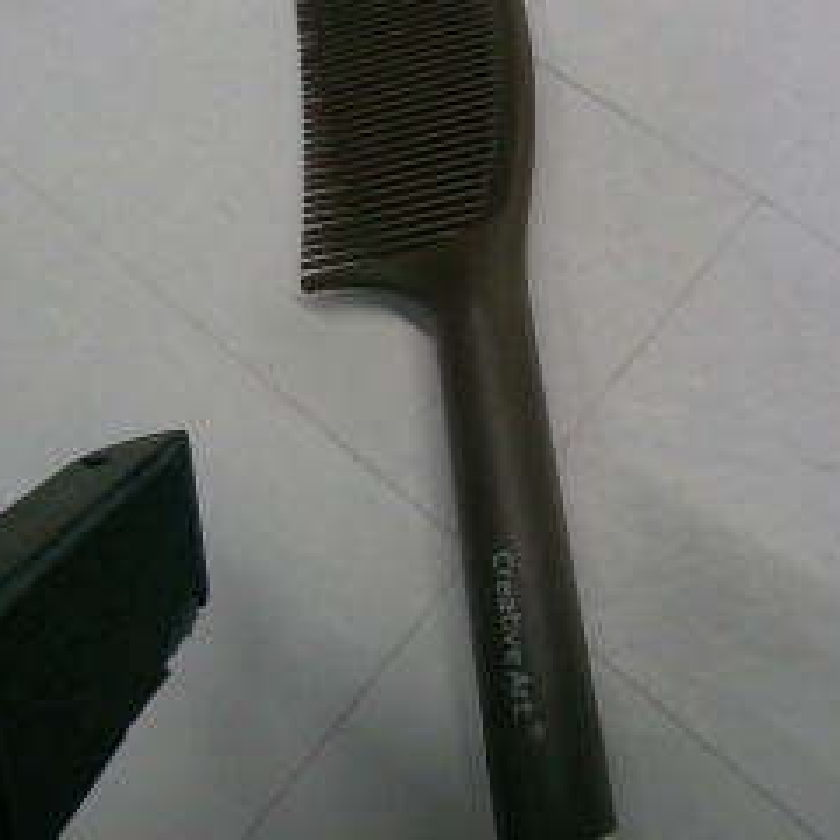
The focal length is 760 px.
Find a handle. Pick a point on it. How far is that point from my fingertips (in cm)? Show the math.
Where the fingertips would meet: pixel (566, 463), depth ~ 11.2 cm
Handle: pixel (540, 719), depth ~ 11.9 cm
Forward = object depth - fingertip depth = 11.9 - 11.2 = 0.7 cm
Right of the fingertips ~ -0.3 cm
Down from the fingertips ~ 4.0 cm
Distance = sqrt(forward**2 + right**2 + down**2) = sqrt(0.7**2 + (-0.3)**2 + 4.0**2) = 4.1 cm
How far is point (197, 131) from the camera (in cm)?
17.4
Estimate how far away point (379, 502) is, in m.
0.15
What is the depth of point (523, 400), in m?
0.14
